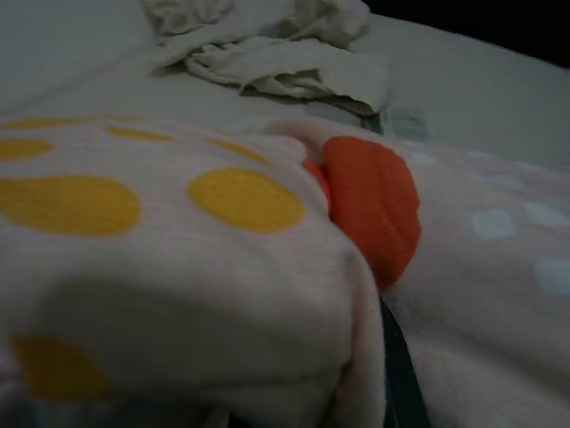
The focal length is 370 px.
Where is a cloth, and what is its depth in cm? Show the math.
Position in the image: (244, 44)
Edge pixels: (156, 57), (384, 57)
Apparent size = 384 - 156 = 228 px
Real size: about 43.3 cm
Depth = focal length * real size / apparent size = 370 * 43.3 / 228 = 70.3 cm
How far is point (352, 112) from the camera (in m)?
0.617
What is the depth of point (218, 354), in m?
0.060
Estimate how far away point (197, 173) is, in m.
0.071
